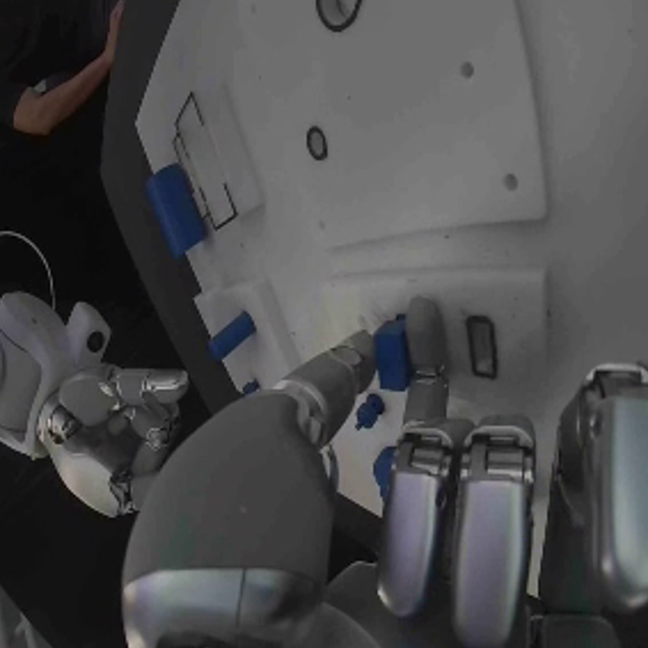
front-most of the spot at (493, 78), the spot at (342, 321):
The spot at (493, 78).
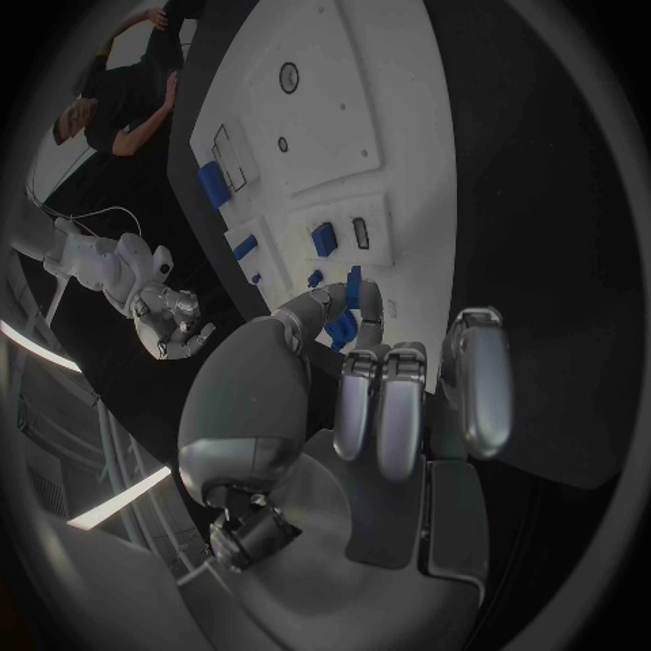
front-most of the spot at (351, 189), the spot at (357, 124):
The spot at (357, 124).
